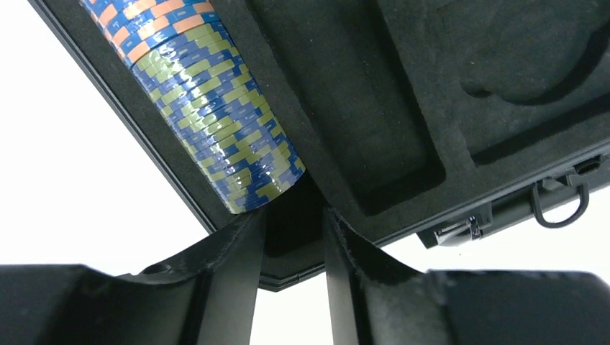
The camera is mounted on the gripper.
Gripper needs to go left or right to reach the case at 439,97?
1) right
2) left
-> 1)
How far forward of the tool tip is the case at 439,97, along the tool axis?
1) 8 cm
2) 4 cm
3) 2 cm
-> 3)
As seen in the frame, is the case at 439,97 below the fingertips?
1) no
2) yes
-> 1)
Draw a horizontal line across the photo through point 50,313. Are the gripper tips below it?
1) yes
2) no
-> 2)
